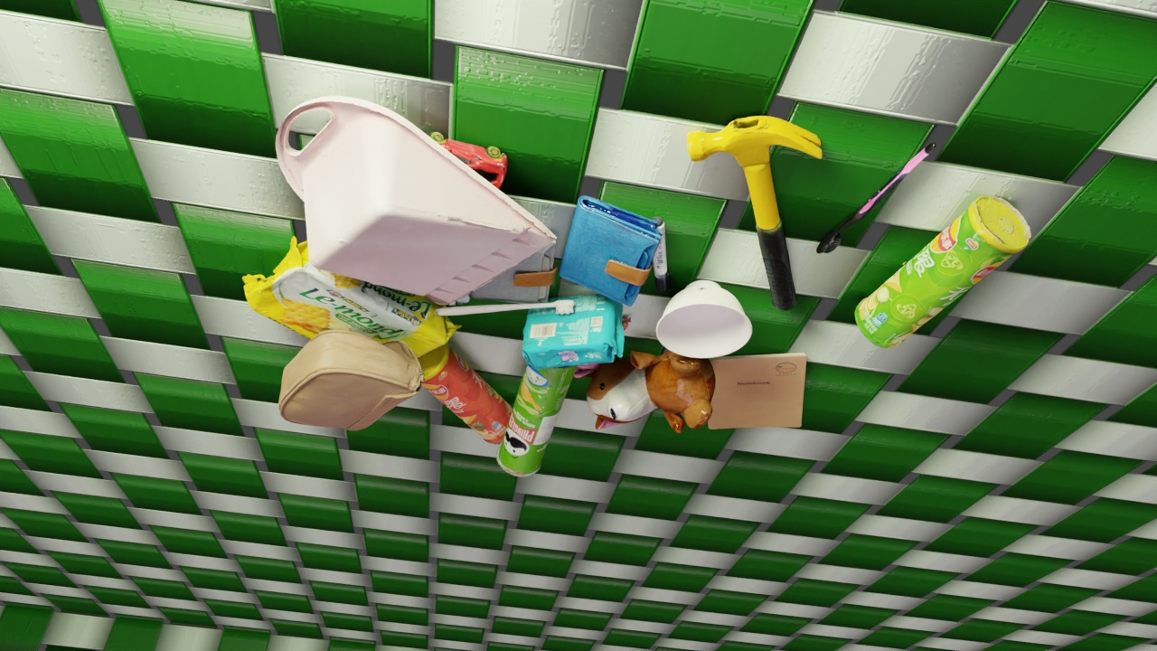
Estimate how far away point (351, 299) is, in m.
1.046
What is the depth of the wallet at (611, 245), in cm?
97.8
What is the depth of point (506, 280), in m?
1.008
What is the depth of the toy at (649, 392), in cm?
117.1
